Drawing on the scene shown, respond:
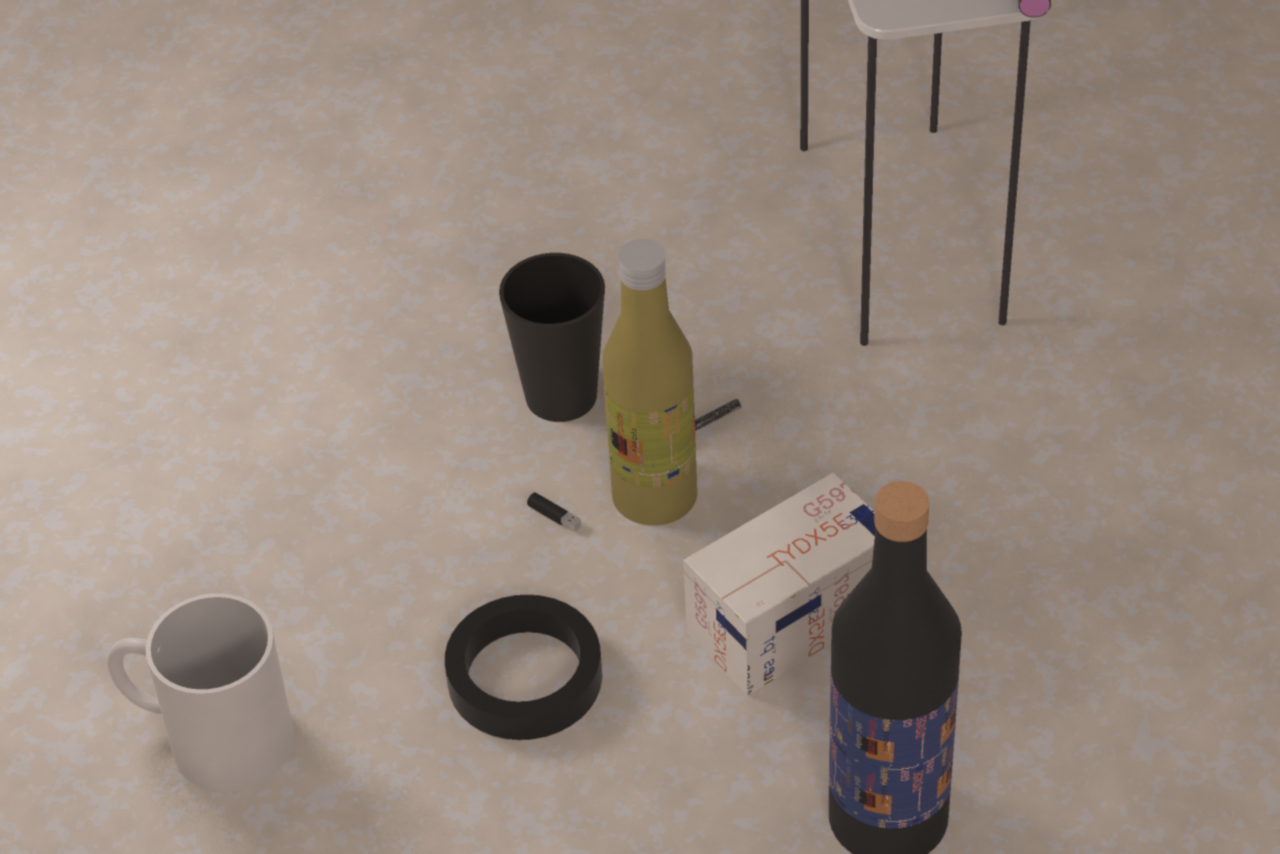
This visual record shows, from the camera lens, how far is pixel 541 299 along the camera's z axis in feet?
6.610

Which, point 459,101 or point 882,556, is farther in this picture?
point 459,101

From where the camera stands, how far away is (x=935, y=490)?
6.469 ft

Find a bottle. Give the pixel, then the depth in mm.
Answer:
(649, 396), 1864 mm

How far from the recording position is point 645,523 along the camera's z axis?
1.959 m

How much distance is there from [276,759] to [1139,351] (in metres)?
0.695

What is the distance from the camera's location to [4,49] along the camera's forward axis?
92.13 inches

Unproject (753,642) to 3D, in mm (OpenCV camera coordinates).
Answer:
(73, 139, 1820)

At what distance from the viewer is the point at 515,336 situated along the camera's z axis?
6.465 feet

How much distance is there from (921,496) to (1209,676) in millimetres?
378

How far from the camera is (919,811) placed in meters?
1.726

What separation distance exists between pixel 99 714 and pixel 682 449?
42.6 cm

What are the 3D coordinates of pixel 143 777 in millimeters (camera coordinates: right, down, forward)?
(-321, 227, 1831)

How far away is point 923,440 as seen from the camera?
200.4 centimetres

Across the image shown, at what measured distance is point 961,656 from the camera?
1.872 m

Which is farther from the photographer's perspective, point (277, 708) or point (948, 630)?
point (277, 708)

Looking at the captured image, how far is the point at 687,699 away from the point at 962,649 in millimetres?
186

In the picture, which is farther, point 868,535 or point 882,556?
point 868,535
